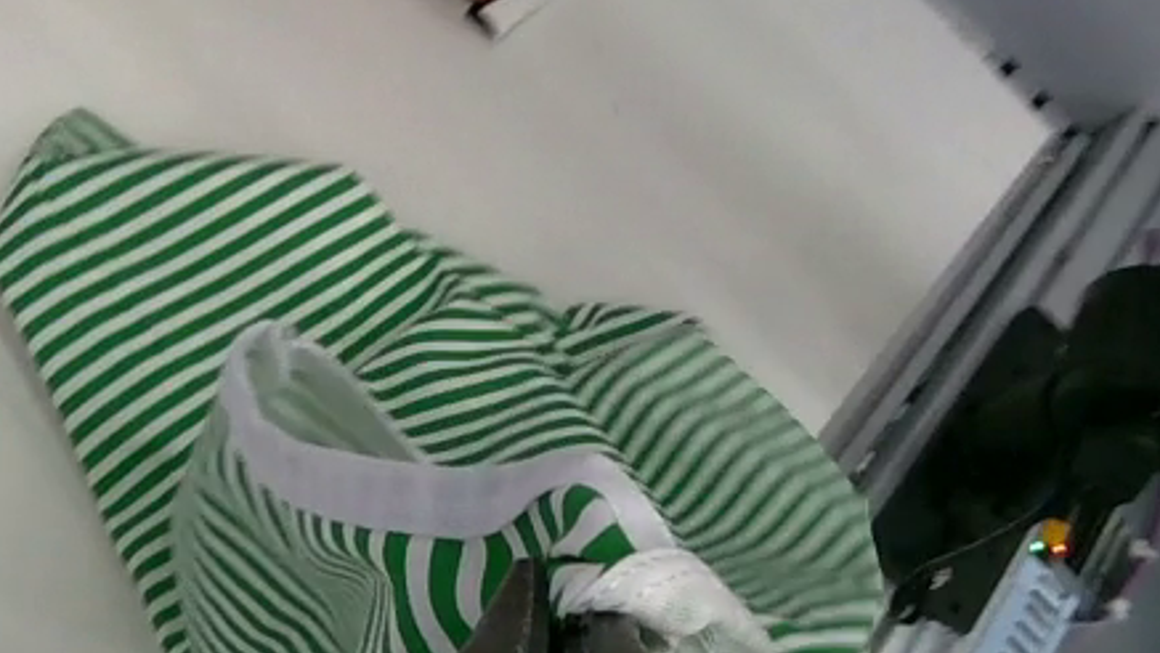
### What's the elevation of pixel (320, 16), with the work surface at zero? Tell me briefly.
Relative to the work surface, the height of pixel (320, 16) is 0.0 centimetres.

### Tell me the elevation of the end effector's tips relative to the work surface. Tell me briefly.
The tool tip's height over the work surface is 27.3 centimetres.

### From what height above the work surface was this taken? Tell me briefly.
The lens's height over the work surface is 41.2 centimetres.

